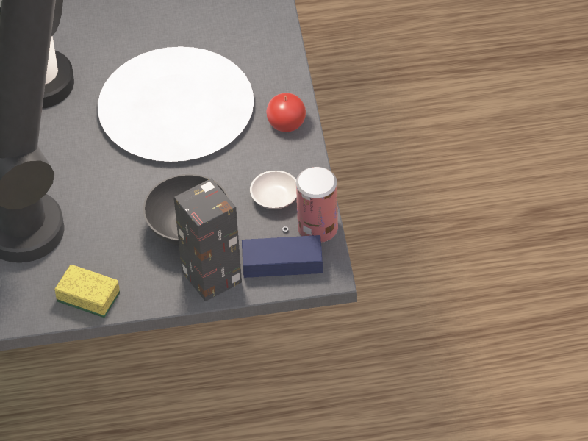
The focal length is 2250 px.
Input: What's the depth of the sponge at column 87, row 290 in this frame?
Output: 3.59 m
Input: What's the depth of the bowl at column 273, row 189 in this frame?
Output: 3.75 m
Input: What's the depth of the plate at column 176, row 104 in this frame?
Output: 3.89 m
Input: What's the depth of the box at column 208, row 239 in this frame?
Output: 3.50 m
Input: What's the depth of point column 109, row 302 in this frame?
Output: 3.60 m
